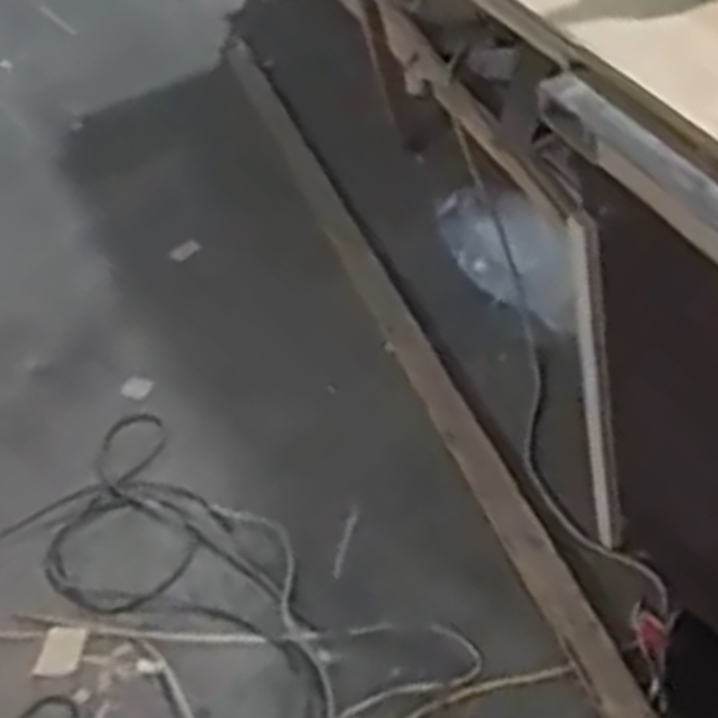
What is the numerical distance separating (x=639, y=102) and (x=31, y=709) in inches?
52.29

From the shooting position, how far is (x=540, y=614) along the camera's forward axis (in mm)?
1817

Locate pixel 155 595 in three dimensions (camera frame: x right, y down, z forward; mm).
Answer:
(-333, 391, 2112)

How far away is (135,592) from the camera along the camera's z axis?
7.127 ft

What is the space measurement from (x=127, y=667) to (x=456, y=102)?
1.147m

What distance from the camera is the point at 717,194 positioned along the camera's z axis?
1.231m

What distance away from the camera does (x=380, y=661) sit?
1837 millimetres

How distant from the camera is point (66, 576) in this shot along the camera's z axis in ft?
7.188

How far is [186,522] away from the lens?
221.5 cm

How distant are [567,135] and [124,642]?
1.117 meters

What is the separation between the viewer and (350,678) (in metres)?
1.843

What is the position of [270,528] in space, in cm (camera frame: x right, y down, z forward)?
(-14.9, 29.3, 218.8)

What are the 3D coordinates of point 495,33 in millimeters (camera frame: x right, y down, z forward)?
(253, -600, 2264)

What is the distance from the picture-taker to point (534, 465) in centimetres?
234.6

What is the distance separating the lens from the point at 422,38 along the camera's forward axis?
270.6 cm
